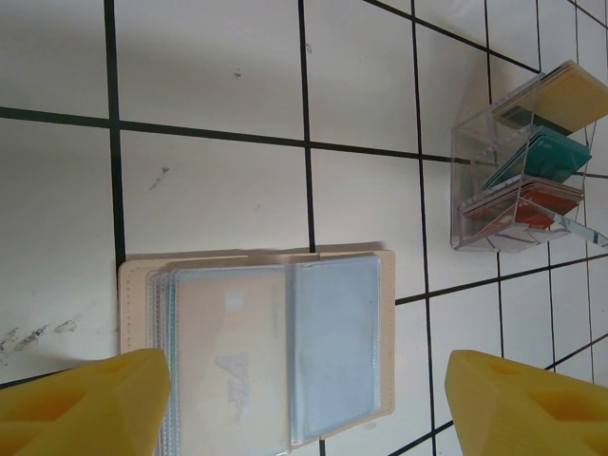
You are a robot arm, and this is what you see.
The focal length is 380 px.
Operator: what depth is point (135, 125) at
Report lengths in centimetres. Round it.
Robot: 16
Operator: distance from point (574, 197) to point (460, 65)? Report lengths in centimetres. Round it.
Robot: 13
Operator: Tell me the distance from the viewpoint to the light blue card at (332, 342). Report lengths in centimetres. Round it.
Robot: 21
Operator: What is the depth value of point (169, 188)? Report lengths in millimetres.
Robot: 168
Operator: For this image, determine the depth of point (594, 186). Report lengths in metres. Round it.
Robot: 0.45
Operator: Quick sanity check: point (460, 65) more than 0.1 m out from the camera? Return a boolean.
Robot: True
